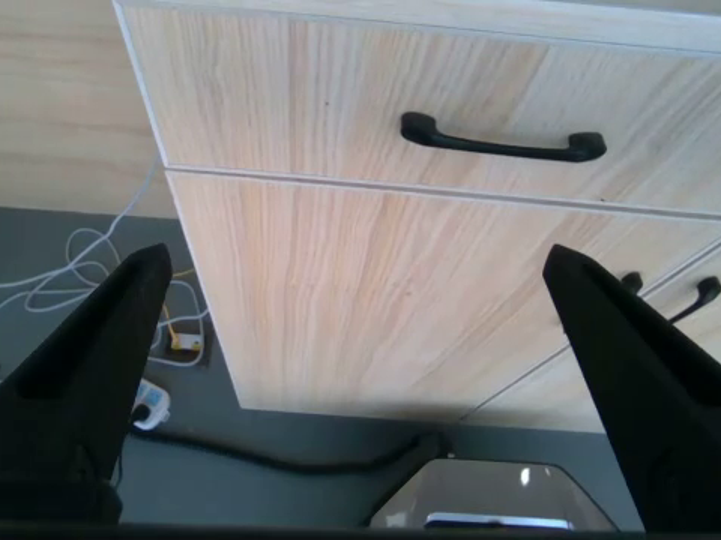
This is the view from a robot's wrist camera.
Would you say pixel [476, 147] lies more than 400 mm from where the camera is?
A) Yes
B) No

B

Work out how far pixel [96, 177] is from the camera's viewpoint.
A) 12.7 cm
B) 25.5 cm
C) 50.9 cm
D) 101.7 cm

D

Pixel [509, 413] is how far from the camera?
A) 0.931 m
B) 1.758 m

A

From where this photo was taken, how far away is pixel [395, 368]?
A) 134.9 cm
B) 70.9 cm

B

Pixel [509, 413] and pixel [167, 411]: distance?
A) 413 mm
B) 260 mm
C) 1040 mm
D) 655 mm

D

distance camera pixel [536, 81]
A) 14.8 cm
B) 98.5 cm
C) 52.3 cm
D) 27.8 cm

D

